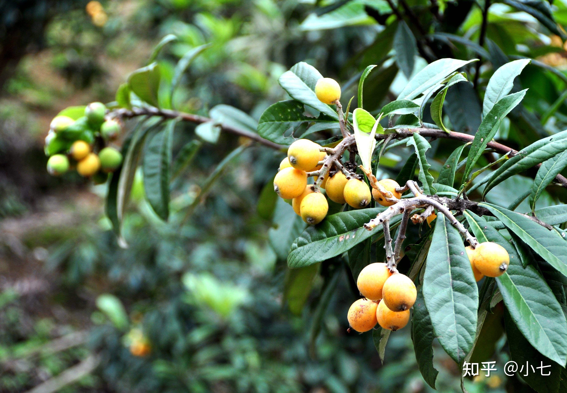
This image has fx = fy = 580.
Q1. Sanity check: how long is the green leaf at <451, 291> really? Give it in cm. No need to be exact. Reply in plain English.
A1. I'd say 14 cm.

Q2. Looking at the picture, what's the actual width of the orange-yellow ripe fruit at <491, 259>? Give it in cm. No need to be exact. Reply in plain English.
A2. Somewhere near 3 cm.

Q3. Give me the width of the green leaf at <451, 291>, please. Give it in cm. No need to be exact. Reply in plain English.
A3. Just about 5 cm.

